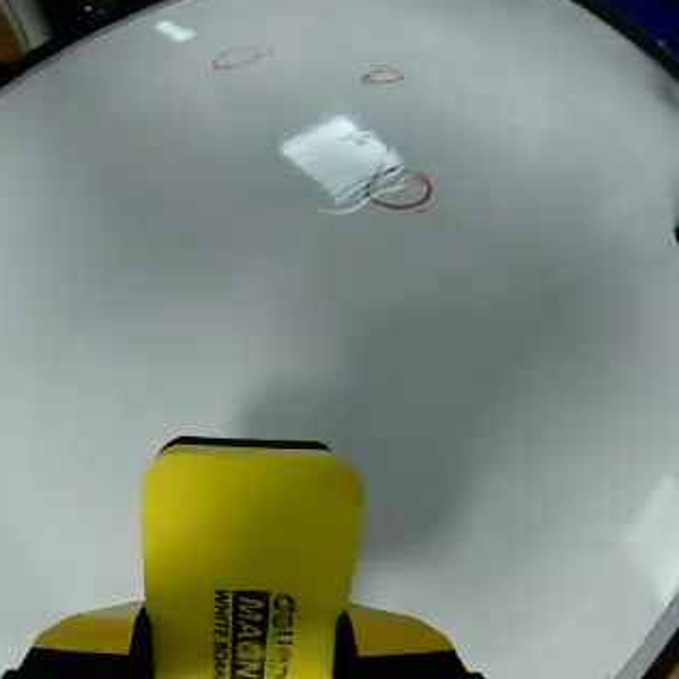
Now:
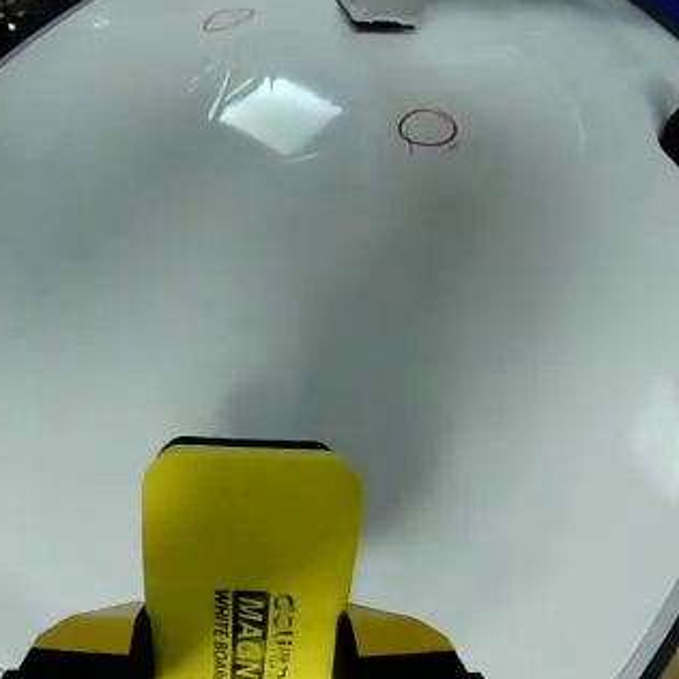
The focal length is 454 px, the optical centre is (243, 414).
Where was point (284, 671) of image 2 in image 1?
moved
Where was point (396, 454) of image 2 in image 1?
hidden
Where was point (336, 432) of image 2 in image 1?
hidden
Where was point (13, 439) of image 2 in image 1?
out of view
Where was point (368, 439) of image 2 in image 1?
hidden
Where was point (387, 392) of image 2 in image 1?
hidden
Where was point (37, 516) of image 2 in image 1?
out of view
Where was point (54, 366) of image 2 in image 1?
out of view
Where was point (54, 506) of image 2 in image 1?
out of view
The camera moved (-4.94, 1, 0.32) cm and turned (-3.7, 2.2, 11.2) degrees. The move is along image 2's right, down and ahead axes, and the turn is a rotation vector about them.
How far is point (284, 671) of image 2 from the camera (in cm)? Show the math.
Same point in image 1: it moved, so can't triangulate
Estimated depth ≈ 9.2 cm
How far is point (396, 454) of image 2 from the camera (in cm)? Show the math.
Same point in image 1: hidden, so can't triangulate
Estimated depth ≈ 16.8 cm
